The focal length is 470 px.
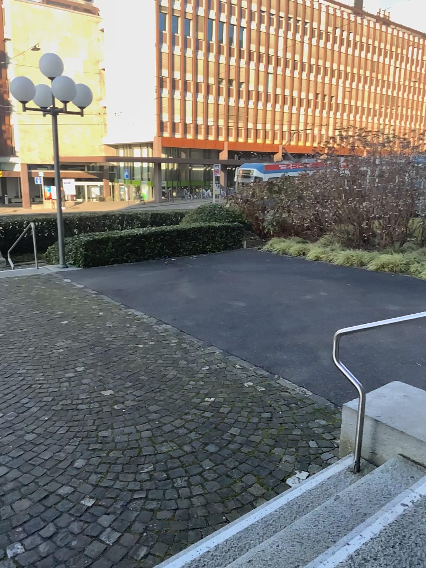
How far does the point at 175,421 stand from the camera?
150 inches

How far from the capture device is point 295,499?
273cm

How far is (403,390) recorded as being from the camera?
3359 mm

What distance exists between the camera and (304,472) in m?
3.09

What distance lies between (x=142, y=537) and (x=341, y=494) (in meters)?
1.13

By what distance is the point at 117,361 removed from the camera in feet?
16.2

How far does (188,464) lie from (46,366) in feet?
7.04

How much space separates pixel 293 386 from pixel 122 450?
1.78 metres

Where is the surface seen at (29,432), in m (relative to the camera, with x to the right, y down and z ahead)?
(-1.39, 1.18, 3.59)

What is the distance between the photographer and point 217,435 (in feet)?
11.9

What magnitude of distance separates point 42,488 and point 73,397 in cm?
122

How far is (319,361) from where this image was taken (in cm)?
495

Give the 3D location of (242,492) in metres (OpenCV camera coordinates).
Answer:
(0.19, 1.35, 2.97)

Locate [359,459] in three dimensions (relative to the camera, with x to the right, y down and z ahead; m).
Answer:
(0.96, 1.18, 3.06)

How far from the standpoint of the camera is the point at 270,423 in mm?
3787

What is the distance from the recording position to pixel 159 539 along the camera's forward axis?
8.46ft
